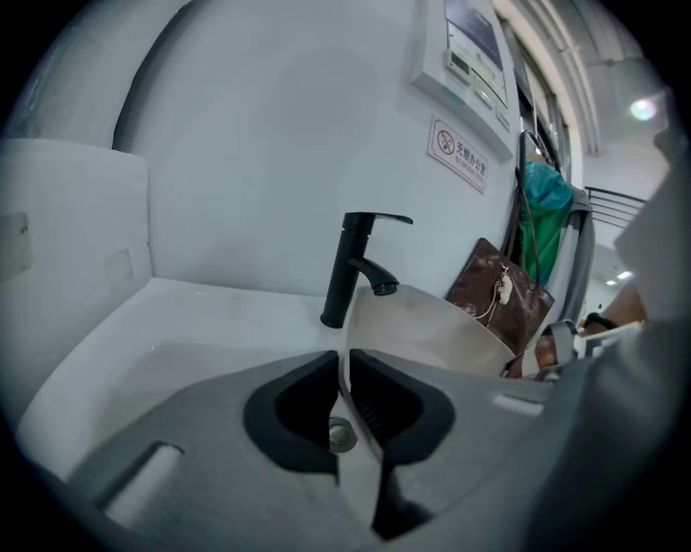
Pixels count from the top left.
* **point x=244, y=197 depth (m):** 0.240
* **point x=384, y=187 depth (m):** 0.303
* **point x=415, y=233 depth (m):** 0.358
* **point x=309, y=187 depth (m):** 0.266
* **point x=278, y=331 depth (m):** 0.222
